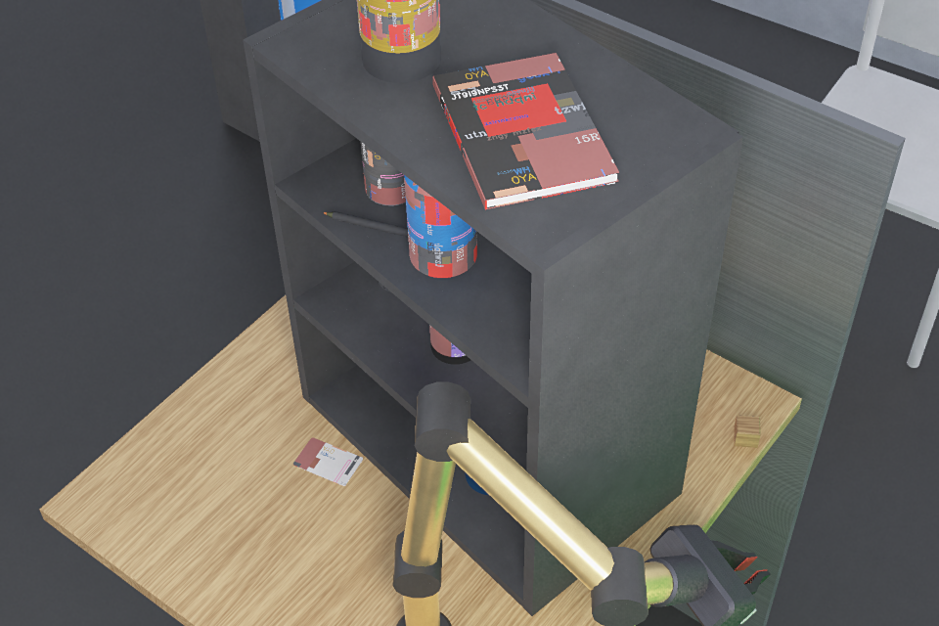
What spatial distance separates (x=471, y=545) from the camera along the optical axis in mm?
1835

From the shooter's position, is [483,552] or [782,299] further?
[782,299]

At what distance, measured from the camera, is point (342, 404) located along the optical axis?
78.74 inches

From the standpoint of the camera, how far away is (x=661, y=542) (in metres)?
1.519

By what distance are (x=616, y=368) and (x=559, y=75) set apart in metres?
0.328

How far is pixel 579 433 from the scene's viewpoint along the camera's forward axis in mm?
1565

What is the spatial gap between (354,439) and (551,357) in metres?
0.612

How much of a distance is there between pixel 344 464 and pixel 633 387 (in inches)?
20.66

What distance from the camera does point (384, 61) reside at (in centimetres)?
148.0

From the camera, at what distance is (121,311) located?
3.382 metres

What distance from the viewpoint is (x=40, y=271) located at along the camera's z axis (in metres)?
3.479

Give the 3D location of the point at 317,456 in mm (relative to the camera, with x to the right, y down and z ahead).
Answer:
(-216, 204, 1958)

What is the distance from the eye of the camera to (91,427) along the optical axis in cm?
314.1

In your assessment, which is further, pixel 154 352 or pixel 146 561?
pixel 154 352

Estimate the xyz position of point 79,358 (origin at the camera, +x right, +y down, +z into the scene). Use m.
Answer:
(-0.930, 0.108, 3.282)

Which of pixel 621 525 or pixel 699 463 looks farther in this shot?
pixel 699 463

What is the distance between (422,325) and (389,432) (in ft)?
0.711
